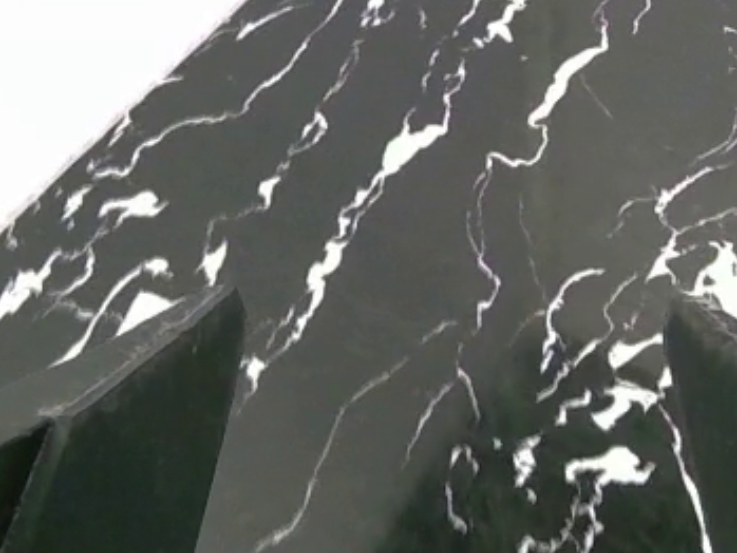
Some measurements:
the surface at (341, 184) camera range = 30.0 cm.
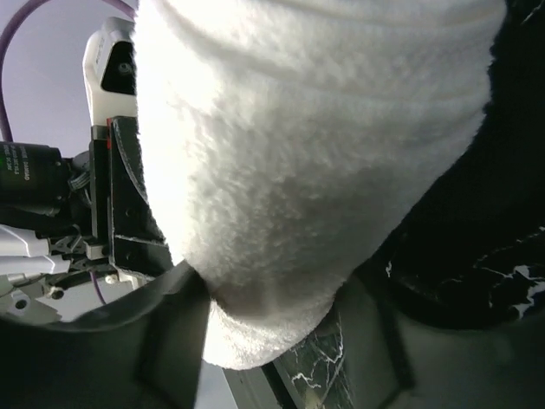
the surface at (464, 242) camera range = 10.8 cm.
